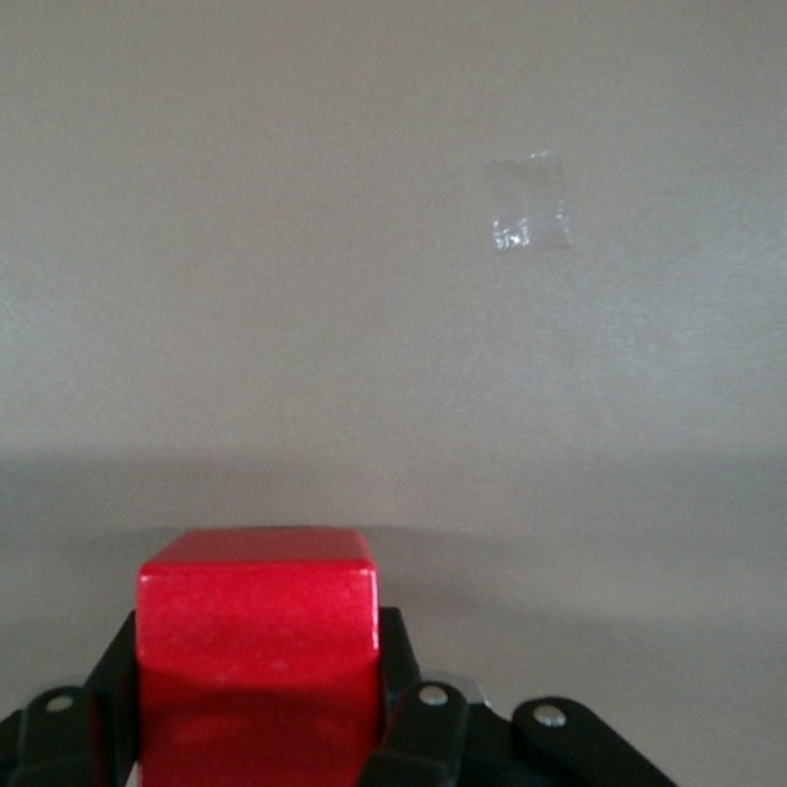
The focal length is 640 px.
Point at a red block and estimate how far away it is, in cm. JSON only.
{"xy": [256, 618], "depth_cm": 12.8}
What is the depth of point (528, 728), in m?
0.10
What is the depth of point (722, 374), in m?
0.19
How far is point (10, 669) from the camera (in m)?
0.20
